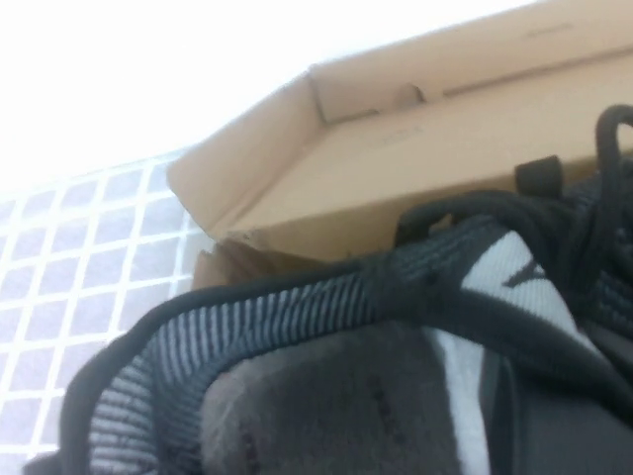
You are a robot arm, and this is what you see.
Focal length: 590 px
The point at (x=577, y=409) is how far from the camera?
The point at (x=577, y=409) sits about 8.3 centimetres away.
Can you tell how far the point at (x=555, y=410) is from the camera?
That's 8.2 centimetres.
Could you work out the distance between the point at (x=607, y=450) and the point at (x=555, y=410)?
Somewhere around 1.1 centimetres.
Where along the depth axis is the point at (x=607, y=450), counting from the camera?
Depth: 7.2 centimetres.
